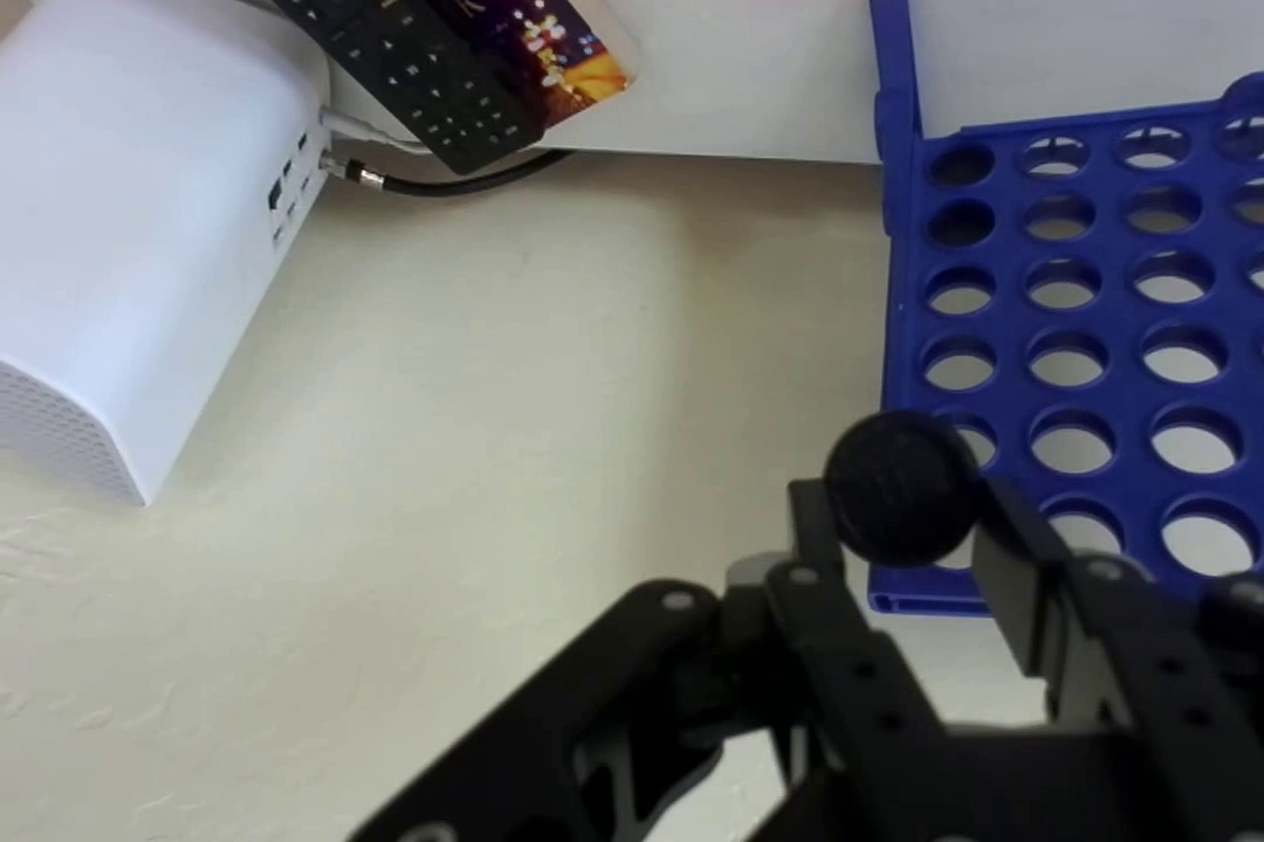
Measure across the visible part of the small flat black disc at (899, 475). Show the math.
True size ≈ 3.1 cm
Edges: (879, 413), (930, 564)
Size in pixels = √((930 − 879)² + (564 − 413)²) = 159 px
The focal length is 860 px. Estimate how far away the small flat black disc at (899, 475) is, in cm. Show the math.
Distance = focal length × true size / size in pixels = 860 × 3.1 / 159 = 16.8 cm
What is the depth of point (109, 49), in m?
0.336
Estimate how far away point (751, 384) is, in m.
0.403
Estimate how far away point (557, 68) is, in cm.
36.3
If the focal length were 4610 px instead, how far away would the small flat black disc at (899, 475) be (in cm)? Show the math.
Distance = focal length × true size / size in pixels = 4610 × 3.1 / 159 = 89.9 cm
